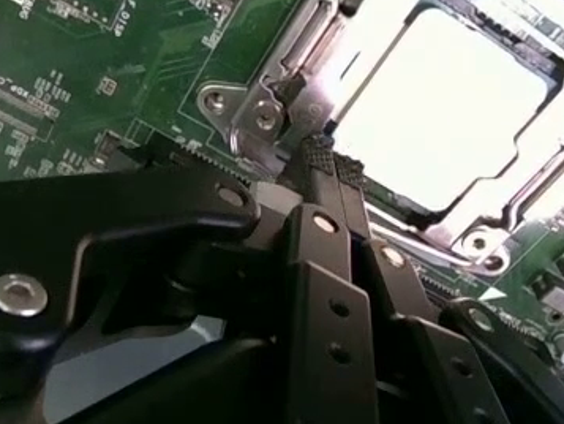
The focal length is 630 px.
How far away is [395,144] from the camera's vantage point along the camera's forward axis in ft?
0.520

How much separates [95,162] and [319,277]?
3.80 inches

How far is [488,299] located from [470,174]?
50mm

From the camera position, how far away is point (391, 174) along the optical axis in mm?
163

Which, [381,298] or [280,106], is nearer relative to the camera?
[381,298]

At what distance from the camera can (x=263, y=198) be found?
5.08 inches

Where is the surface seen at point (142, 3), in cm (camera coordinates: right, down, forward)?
(-3.3, -4.9, 14.9)

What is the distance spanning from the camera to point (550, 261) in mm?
186

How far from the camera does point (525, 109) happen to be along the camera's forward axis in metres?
0.154

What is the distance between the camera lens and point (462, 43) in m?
0.145

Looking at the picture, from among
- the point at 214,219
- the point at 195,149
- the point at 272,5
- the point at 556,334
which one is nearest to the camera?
the point at 214,219

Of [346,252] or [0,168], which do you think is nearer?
[346,252]

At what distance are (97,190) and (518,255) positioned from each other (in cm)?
13.4

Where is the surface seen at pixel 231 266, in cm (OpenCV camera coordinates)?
(-0.9, 0.9, 10.7)

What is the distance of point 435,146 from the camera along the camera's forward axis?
0.159 metres

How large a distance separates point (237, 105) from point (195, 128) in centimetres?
1.4

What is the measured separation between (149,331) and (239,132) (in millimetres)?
69

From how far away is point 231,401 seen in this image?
7.7cm

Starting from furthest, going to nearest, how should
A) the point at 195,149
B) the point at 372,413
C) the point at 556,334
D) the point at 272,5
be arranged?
1. the point at 556,334
2. the point at 195,149
3. the point at 272,5
4. the point at 372,413

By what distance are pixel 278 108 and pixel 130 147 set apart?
43 millimetres

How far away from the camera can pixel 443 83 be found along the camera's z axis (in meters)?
0.150

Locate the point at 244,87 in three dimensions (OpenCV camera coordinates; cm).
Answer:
(-1.0, -3.1, 15.9)

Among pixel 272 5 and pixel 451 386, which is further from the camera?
pixel 272 5
